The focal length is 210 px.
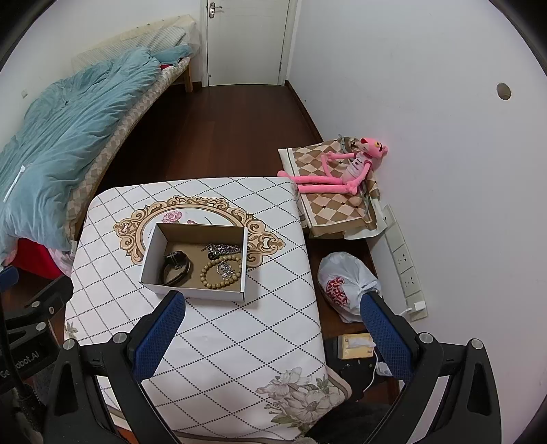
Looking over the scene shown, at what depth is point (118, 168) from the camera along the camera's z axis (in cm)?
112.3

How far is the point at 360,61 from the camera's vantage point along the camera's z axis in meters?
0.717

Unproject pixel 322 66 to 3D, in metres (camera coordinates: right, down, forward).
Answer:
(0.332, -1.070, 1.132)

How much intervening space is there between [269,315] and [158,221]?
32.1 centimetres

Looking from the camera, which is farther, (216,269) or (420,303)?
(420,303)

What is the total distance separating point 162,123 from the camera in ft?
4.779

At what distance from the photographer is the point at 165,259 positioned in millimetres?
360

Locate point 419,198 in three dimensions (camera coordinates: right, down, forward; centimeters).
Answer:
(46.8, -8.1, 55.8)

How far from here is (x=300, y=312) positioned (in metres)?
0.361

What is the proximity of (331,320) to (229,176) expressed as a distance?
89.5 cm

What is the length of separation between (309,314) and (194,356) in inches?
8.78

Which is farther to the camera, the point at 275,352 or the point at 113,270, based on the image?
the point at 113,270

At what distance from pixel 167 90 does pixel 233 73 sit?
0.776 meters

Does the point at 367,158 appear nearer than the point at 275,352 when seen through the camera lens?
No

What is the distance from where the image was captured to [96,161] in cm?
55.4

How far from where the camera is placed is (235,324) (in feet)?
1.111

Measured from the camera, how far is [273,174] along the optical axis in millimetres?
1197

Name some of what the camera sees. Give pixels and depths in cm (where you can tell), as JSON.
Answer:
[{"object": "open cardboard box", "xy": [150, 253], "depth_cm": 33.3}, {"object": "wooden bead bracelet", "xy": [221, 273]}, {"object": "white plastic bag", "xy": [346, 284], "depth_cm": 67.6}, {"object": "power strip", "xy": [404, 260], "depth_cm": 63.4}, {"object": "pink plush toy", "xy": [357, 167], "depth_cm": 77.2}, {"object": "white diamond-pattern cloth", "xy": [239, 342], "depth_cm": 32.1}]
